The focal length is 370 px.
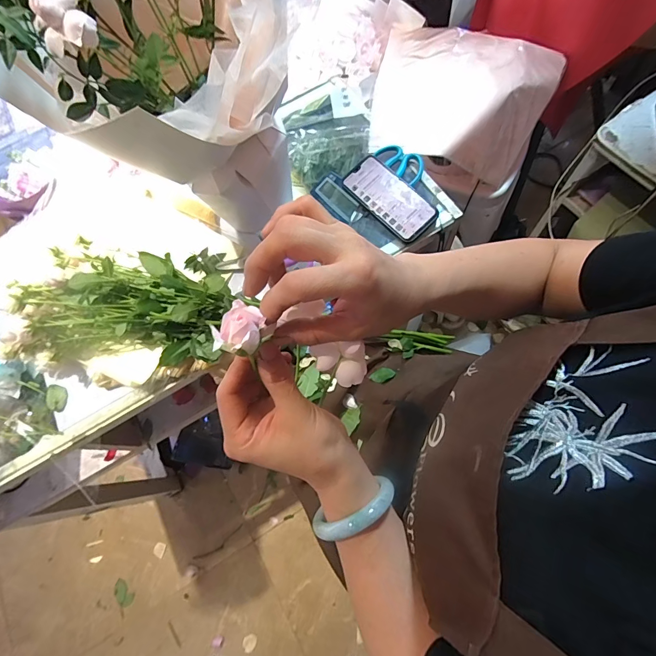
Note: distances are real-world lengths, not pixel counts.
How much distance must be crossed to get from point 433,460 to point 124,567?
1360 mm

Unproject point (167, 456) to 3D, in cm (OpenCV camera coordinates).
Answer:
(-54.8, 43.7, 126.6)

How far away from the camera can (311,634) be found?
1.114m

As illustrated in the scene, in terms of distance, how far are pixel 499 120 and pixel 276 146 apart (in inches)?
20.11

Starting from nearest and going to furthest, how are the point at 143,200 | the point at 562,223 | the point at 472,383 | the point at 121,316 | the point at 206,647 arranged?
the point at 472,383 < the point at 121,316 < the point at 143,200 < the point at 562,223 < the point at 206,647

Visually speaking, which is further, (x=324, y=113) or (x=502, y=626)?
(x=324, y=113)

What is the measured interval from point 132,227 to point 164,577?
44.12 inches

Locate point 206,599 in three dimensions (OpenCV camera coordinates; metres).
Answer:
(-0.379, 0.840, 1.162)

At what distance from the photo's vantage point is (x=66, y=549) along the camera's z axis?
1278mm

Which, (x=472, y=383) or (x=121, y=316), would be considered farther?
(x=121, y=316)

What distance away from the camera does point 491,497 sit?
219 mm

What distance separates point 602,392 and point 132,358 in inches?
21.46

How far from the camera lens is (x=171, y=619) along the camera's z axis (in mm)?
1145

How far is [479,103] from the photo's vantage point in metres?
0.760

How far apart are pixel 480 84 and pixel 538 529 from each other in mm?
818

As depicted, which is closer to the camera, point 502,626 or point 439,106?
point 502,626

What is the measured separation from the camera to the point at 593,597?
0.168 m

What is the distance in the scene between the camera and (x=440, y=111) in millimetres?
816

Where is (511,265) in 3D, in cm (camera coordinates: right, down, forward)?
(16.3, -5.6, 32.4)

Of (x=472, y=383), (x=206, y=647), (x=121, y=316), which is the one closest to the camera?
(x=472, y=383)

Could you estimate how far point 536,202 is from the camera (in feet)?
5.700

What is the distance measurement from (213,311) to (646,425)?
1.524 ft

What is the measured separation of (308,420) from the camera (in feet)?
0.816
